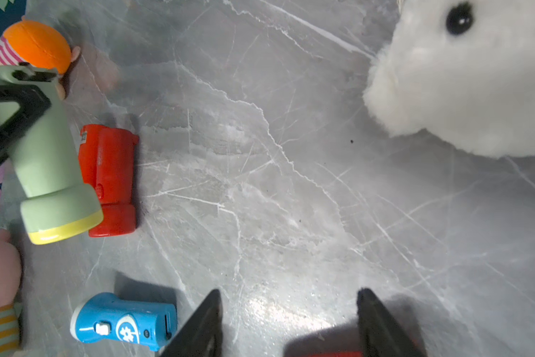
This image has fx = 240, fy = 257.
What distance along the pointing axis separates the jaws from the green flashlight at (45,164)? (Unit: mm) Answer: 94
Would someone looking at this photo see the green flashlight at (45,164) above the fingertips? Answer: yes
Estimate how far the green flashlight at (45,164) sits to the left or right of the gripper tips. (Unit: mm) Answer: left: 177
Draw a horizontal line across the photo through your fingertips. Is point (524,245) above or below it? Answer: above
